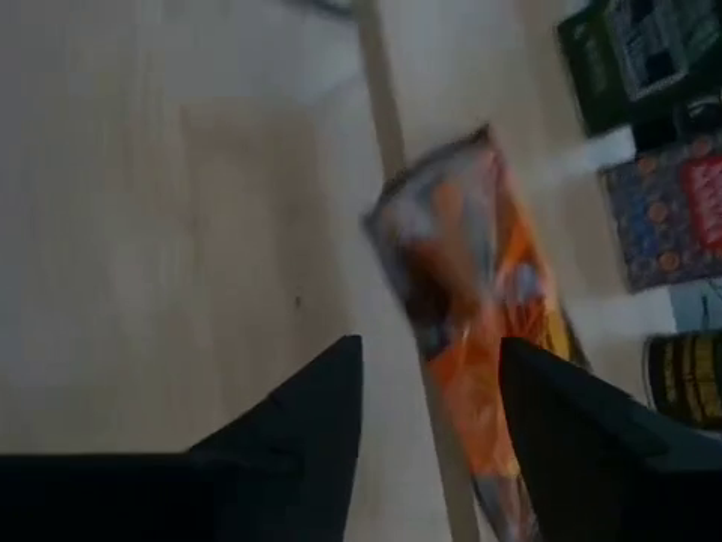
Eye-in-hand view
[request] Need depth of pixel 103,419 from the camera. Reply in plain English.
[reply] Pixel 103,419 is at a depth of 210 millimetres.
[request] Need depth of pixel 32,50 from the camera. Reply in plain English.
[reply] Pixel 32,50 is at a depth of 223 millimetres.
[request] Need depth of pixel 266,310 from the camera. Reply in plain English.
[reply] Pixel 266,310 is at a depth of 269 millimetres.
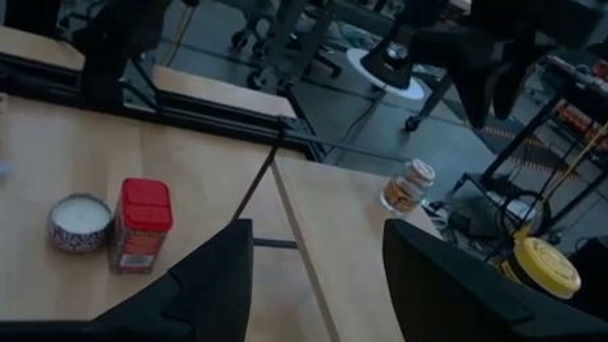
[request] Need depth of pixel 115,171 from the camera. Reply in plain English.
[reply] Pixel 115,171 is at a depth of 542 millimetres.
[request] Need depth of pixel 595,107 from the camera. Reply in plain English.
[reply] Pixel 595,107 is at a depth of 2332 millimetres.
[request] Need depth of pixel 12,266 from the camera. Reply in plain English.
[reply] Pixel 12,266 is at a depth of 386 millimetres.
